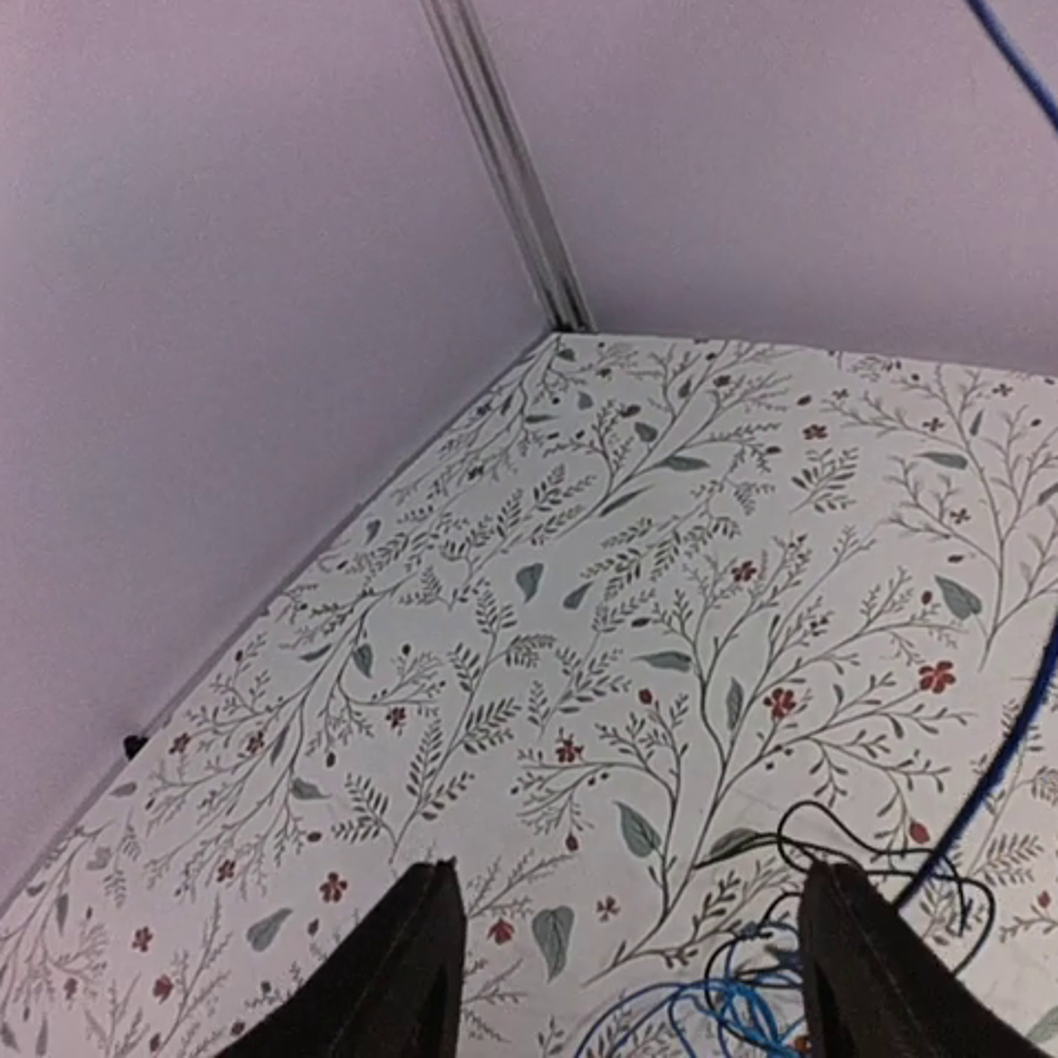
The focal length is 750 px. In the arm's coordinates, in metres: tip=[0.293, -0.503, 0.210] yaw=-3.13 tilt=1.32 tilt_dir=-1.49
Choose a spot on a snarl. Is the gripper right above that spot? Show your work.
Snarl: pixel (749, 1012)
Spot straight below the gripper: below the image
Offset right in the image ≈ -0.009 m
Offset up in the image ≈ 0.025 m
Image right, in the arm's axes = (cos(yaw), sin(yaw)) = (cos(-3.13), sin(-3.13)) = (-1.000, -0.012)
Image up, in the arm's axes = (-sin(yaw), cos(yaw)) = (0.012, -1.000)
Move = offset right × image right + offset up × image up = -0.009 × (-1.000, -0.012) + 0.025 × (0.012, -1.000) = (0.009, -0.025) m
Target = tip + move = (0.293, -0.503) + (0.009, -0.025) = (0.302, -0.528) m
Distance to move = √(0.009² + (-0.025)²) = 0.027 m
Lined up (within 0.02 m)? 0.027 ≥ 0.02, so no
